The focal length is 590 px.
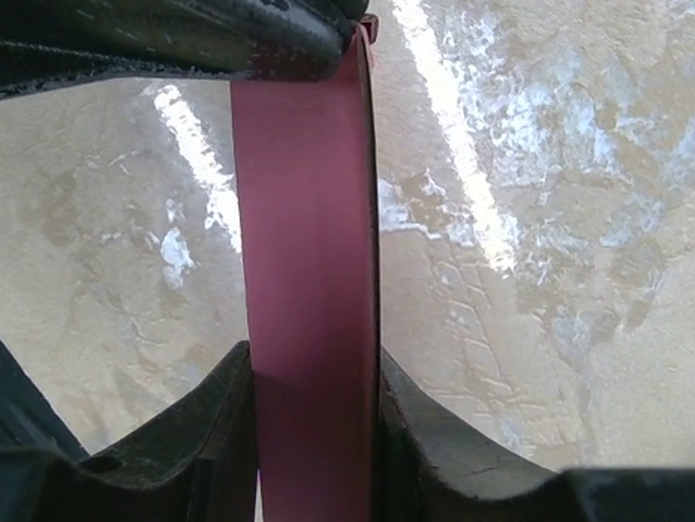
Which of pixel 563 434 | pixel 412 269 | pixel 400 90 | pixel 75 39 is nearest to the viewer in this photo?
pixel 75 39

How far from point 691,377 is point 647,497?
22.0cm

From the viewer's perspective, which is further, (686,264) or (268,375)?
(686,264)

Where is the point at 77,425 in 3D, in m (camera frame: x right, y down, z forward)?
(-0.102, 0.062, 0.214)

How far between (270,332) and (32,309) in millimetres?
122

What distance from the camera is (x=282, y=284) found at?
4.46 inches

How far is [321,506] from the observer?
5.01 inches

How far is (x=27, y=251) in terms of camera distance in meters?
0.19

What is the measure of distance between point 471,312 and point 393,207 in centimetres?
4.7

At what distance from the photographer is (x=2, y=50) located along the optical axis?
0.225 ft

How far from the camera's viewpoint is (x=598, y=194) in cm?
19.3

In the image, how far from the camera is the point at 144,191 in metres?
0.18

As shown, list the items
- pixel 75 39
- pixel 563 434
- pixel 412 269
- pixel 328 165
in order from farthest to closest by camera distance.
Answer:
pixel 563 434, pixel 412 269, pixel 328 165, pixel 75 39

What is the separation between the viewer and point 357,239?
0.11 meters

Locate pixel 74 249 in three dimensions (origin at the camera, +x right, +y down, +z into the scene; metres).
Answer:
(-0.090, -0.004, 0.190)

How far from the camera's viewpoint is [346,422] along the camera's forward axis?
12.2 centimetres

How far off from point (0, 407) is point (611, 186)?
237 mm

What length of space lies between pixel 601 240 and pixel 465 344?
57 mm

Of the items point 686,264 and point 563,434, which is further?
point 563,434

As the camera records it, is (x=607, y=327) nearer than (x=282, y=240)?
No

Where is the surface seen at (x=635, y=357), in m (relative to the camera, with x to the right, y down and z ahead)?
(0.104, 0.035, 0.216)

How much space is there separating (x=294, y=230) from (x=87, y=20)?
56 mm

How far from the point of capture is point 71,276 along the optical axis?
0.19 metres
